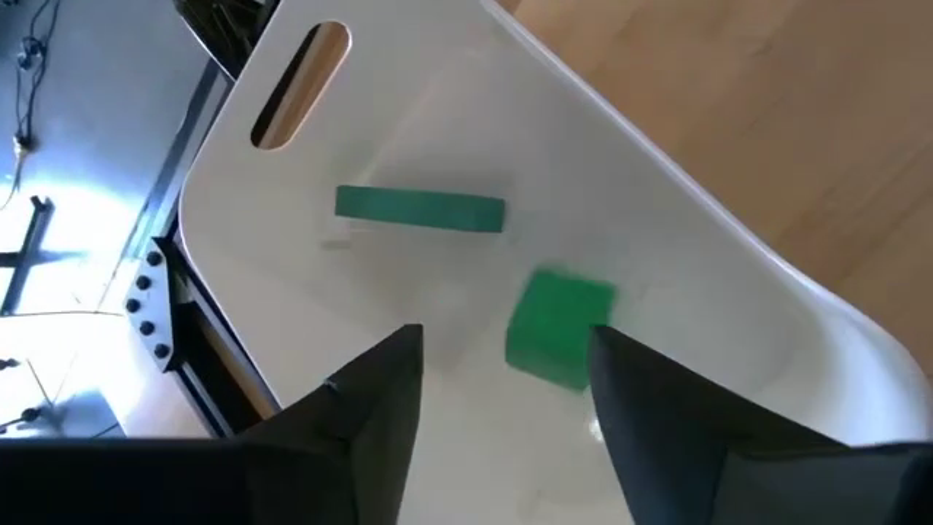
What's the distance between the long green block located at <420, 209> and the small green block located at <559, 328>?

7.5 cm or so.

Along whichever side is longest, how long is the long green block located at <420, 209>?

Best guess, 7.5 cm.

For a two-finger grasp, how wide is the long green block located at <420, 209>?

roughly 1.6 cm

